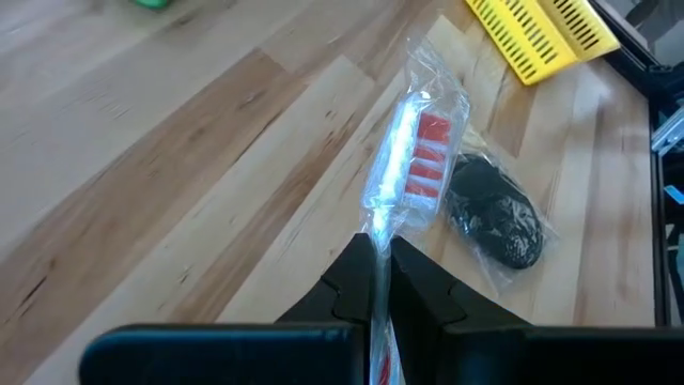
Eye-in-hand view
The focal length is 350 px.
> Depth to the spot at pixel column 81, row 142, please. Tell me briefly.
The spot at pixel column 81, row 142 appears at a camera distance of 16.7 centimetres.
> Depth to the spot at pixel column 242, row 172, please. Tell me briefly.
The spot at pixel column 242, row 172 appears at a camera distance of 19.6 centimetres.
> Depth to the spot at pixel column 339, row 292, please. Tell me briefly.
The spot at pixel column 339, row 292 appears at a camera distance of 6.8 centimetres.
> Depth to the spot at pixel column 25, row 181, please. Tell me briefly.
The spot at pixel column 25, row 181 appears at a camera distance of 15.2 centimetres.
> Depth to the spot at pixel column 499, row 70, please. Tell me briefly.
The spot at pixel column 499, row 70 appears at a camera distance of 35.5 centimetres.
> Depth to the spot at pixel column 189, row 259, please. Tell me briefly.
The spot at pixel column 189, row 259 appears at a camera distance of 16.8 centimetres.
